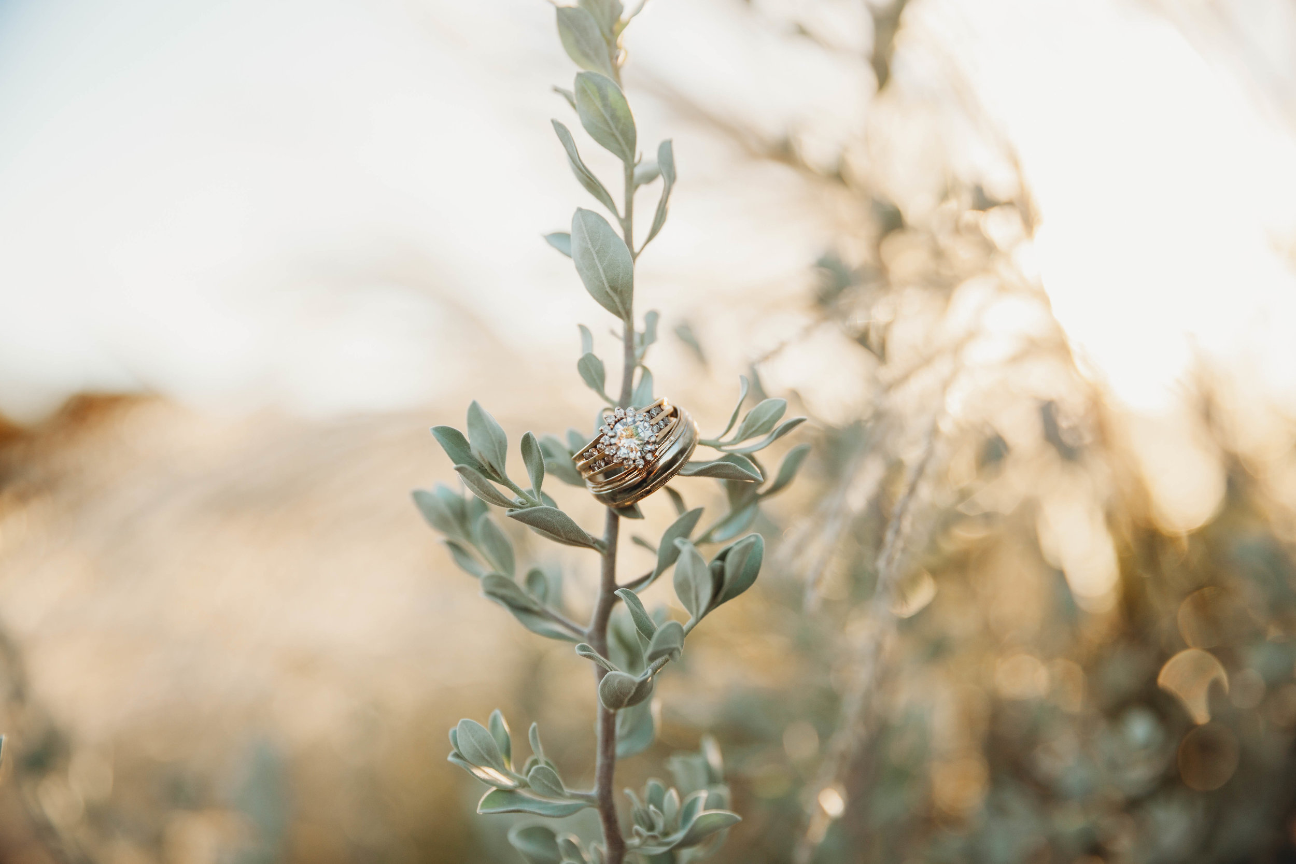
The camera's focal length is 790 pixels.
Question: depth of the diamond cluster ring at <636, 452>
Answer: 13.5 cm

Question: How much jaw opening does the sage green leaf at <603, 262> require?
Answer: 0.9 cm

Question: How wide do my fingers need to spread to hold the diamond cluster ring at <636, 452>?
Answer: 2.2 cm

